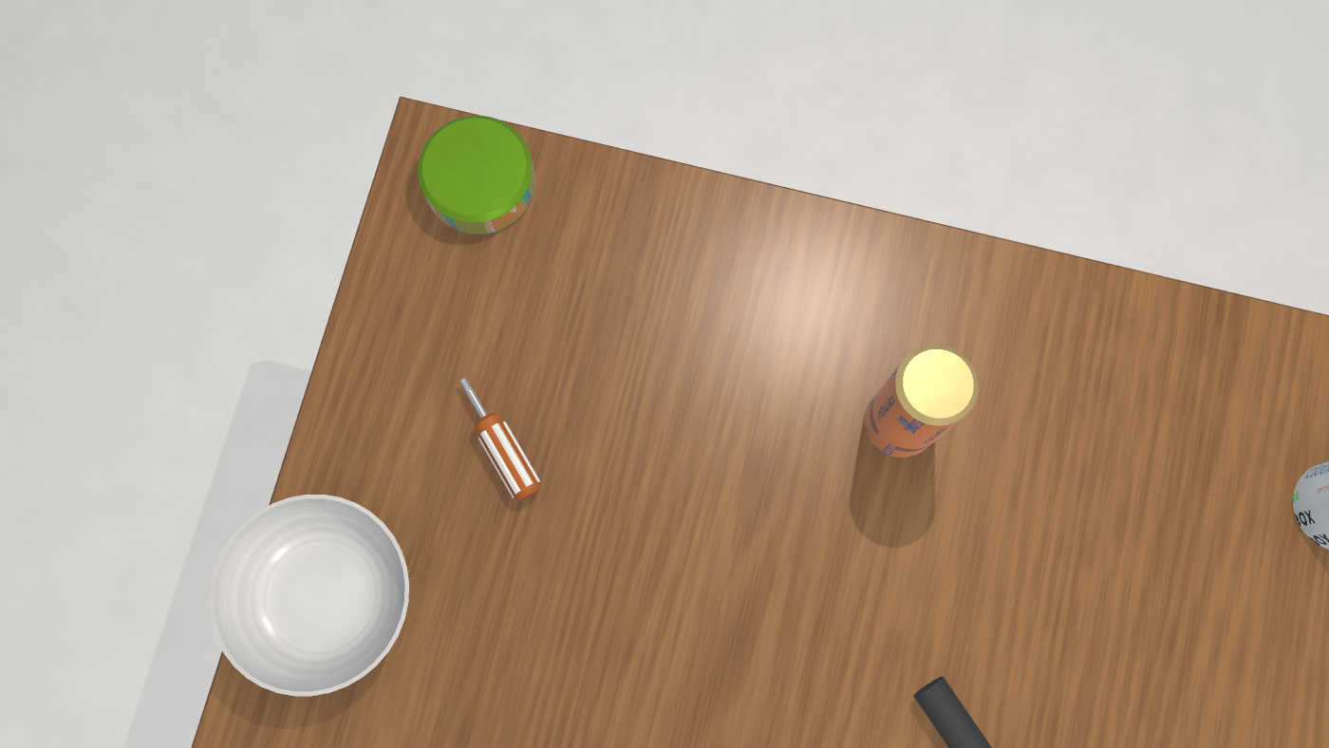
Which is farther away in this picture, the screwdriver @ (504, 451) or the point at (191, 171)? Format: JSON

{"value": "point at (191, 171)"}

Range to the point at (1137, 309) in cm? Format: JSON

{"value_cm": 96.1}

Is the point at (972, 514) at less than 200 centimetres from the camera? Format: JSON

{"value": true}

